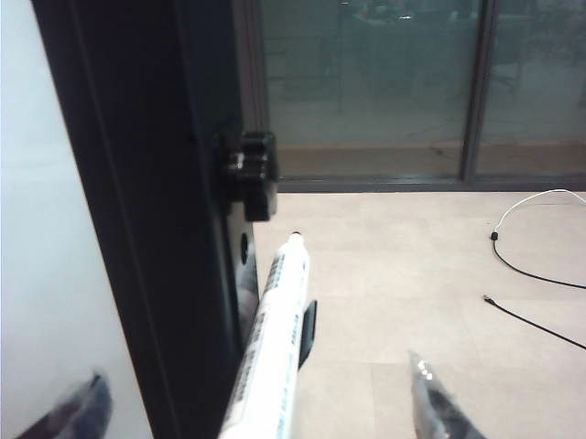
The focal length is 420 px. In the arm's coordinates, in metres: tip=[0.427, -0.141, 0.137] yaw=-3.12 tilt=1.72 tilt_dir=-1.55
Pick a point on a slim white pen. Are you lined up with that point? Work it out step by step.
Slim white pen: pixel (270, 352)
Spot straight below the gripper: (260, 390)
Offset right in the image ≈ 0.001 m
Offset up in the image ≈ 0.012 m
Image right, in the arm's axes = (cos(yaw), sin(yaw)) = (cos(-3.12), sin(-3.12)) = (-1.000, -0.022)
Image up, in the arm's axes = (-sin(yaw), cos(yaw)) = (0.022, -1.000)
Move = offset right × image right + offset up × image up = 0.001 × (-1.000, -0.022) + 0.012 × (0.022, -1.000) = (-0.001, -0.012) m
Target = tip + move = (0.427, -0.141) + (-0.001, -0.012) = (0.426, -0.153) m
Length of the move = √((-0.001)² + (-0.012)²) = 0.012 m
Lined up (within 0.02 m)? 0.012 < 0.02, so yes
